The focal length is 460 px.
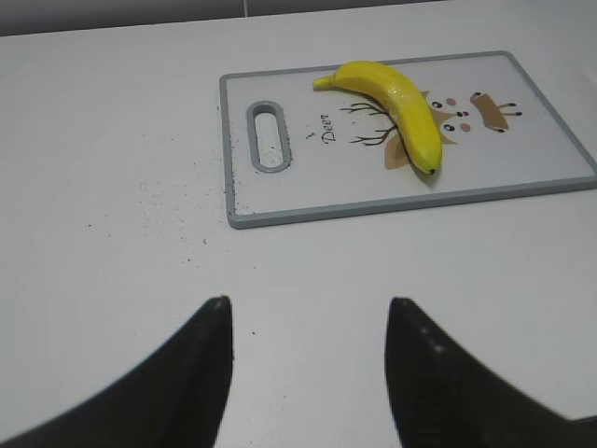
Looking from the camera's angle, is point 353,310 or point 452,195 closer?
point 353,310

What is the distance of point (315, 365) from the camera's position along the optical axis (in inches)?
13.32

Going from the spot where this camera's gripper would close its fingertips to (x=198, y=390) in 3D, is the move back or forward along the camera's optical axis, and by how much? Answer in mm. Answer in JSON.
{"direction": "back", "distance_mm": 32}

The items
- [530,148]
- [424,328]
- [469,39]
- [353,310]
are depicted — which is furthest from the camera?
[469,39]

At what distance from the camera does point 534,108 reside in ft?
1.643

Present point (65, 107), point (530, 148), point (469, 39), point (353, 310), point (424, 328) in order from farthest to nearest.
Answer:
1. point (469, 39)
2. point (65, 107)
3. point (530, 148)
4. point (353, 310)
5. point (424, 328)

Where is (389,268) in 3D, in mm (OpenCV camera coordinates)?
(75, 48, 387)

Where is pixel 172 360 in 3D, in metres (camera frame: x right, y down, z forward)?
(-0.024, 0.028, 0.086)

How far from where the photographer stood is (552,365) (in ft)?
1.090

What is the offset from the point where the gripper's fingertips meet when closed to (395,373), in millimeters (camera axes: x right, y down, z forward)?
(20, 6, -12)

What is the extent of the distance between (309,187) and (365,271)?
0.103 meters

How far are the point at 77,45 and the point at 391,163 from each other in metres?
0.456

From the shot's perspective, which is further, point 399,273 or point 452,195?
point 452,195

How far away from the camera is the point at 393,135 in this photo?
1.576 feet

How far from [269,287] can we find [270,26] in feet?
1.324

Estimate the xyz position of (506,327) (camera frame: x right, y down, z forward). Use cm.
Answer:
(15.7, 8.8, 35.1)

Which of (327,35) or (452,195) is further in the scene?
(327,35)

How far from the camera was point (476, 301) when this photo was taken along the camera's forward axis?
365mm

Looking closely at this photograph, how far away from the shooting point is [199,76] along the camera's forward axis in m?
0.566

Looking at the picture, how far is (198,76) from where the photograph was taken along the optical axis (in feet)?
1.858

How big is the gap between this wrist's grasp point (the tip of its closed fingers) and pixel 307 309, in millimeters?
251

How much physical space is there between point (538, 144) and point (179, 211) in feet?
1.191

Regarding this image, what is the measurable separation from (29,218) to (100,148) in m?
0.101

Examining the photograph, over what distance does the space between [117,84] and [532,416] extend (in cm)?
58.5

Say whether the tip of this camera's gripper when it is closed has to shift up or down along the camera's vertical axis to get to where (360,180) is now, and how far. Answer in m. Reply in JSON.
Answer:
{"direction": "up", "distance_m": 0.062}

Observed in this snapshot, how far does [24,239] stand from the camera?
0.420 metres

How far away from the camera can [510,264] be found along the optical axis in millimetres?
385
